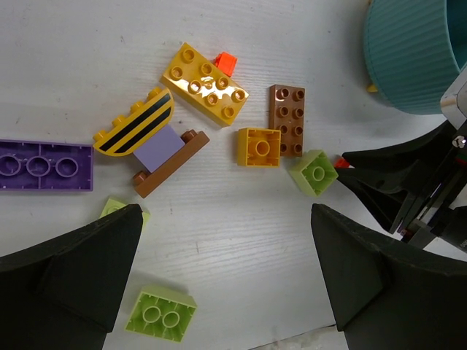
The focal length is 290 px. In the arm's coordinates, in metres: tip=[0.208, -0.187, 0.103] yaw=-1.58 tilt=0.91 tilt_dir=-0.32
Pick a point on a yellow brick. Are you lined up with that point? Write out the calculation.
Yellow brick: pixel (190, 76)
Going straight down, the gripper lands at: (185, 194)
Offset right in the image ~ -0.001 m
Offset up in the image ~ 0.091 m
Image right, in the arm's axes = (cos(yaw), sin(yaw)) = (cos(-1.58), sin(-1.58)) = (-0.009, -1.000)
Image up, in the arm's axes = (-sin(yaw), cos(yaw)) = (1.000, -0.009)
Move = offset right * image right + offset up * image up = -0.001 * (-0.009, -1.000) + 0.091 * (1.000, -0.009) = (0.091, 0.000) m
Target = tip + move = (0.208, -0.187) + (0.091, 0.000) = (0.299, -0.187) m
Length of the move = sqrt(0.091**2 + 0.000**2) = 0.091 m
Lined up (within 0.02 m)? 0.091 >= 0.02, so no
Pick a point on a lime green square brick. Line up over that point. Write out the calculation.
Lime green square brick: pixel (163, 313)
Going straight down, the gripper lands at: (185, 194)
Offset right in the image ~ -0.022 m
Offset up in the image ~ -0.089 m
Image right, in the arm's axes = (cos(yaw), sin(yaw)) = (cos(-1.58), sin(-1.58)) = (-0.009, -1.000)
Image up, in the arm's axes = (-sin(yaw), cos(yaw)) = (1.000, -0.009)
Move = offset right * image right + offset up * image up = -0.022 * (-0.009, -1.000) + (-0.089) * (1.000, -0.009) = (-0.089, 0.023) m
Target = tip + move = (0.208, -0.187) + (-0.089, 0.023) = (0.119, -0.164) m
Length of the move = sqrt((-0.089)**2 + 0.023**2) = 0.092 m
Already lined up (within 0.02 m)? 0.092 >= 0.02, so no
